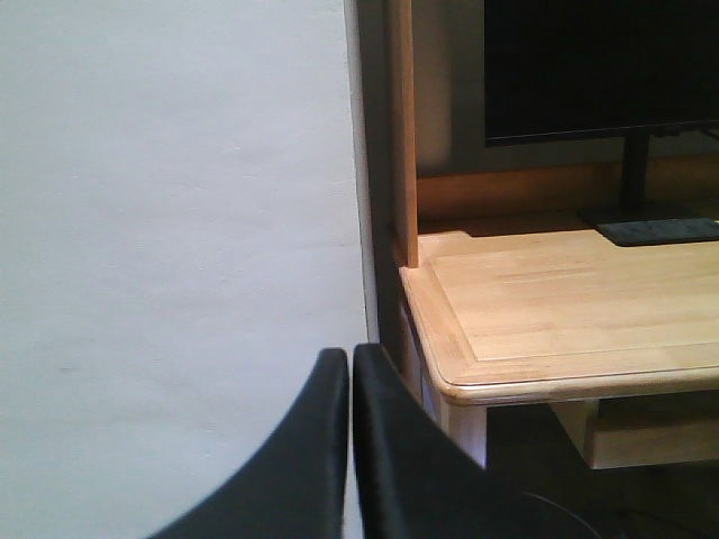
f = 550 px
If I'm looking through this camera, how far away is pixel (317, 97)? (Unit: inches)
Around 28.4 inches.
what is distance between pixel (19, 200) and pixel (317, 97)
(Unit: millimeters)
Approximately 428 millimeters.
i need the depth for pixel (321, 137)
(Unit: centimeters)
Depth: 73.9 centimeters.
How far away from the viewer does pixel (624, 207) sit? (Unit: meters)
Depth: 0.950 meters.
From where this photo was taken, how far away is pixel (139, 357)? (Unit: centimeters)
Roughly 84.3 centimeters from the viewpoint.
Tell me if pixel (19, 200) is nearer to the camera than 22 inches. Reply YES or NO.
NO
